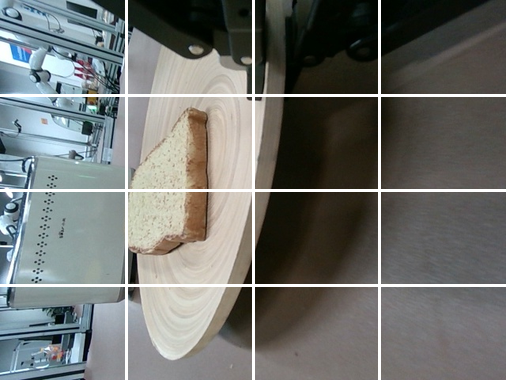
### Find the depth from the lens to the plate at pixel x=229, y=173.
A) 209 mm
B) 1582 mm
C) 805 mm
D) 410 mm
A

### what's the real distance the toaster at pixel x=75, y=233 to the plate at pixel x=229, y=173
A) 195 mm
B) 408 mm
B

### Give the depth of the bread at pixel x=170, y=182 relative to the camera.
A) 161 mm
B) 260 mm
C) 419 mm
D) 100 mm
B

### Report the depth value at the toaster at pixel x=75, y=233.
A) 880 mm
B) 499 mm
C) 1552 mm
B

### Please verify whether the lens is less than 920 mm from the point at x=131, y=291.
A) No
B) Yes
B

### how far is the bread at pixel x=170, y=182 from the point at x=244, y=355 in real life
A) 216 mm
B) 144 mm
B

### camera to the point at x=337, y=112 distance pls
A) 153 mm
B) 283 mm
A

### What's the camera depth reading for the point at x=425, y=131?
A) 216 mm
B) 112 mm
B

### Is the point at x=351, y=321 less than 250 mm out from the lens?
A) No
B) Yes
B

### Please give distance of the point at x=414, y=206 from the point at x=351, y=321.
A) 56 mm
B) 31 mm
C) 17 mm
A

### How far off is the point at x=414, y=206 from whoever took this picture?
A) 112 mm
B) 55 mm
A

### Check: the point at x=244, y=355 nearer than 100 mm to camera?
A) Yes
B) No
B

